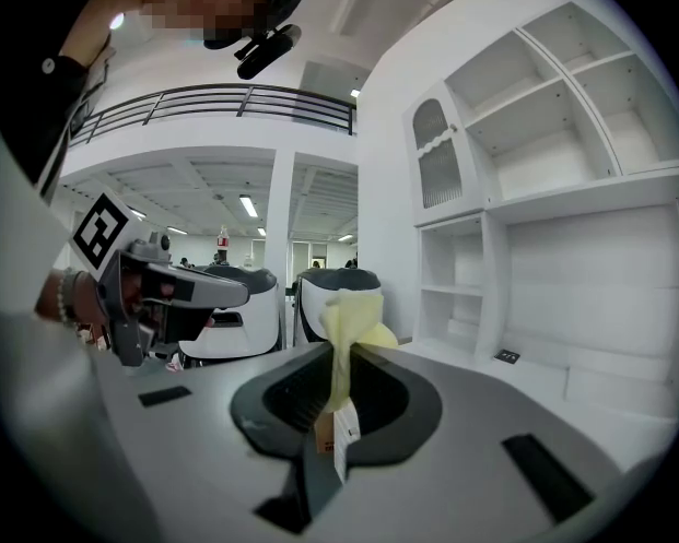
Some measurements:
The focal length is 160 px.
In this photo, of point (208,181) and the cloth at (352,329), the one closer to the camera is the cloth at (352,329).
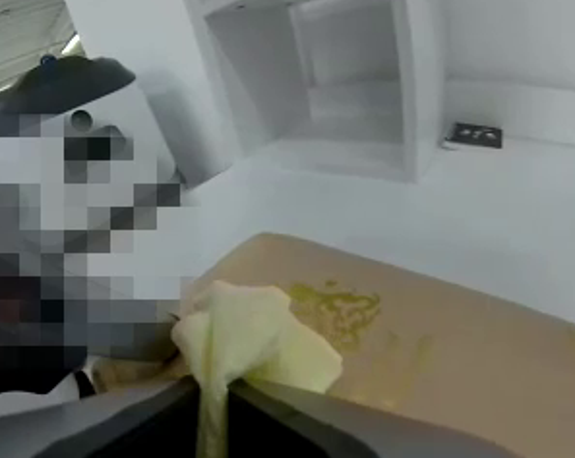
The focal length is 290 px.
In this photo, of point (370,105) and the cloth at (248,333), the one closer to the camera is the cloth at (248,333).
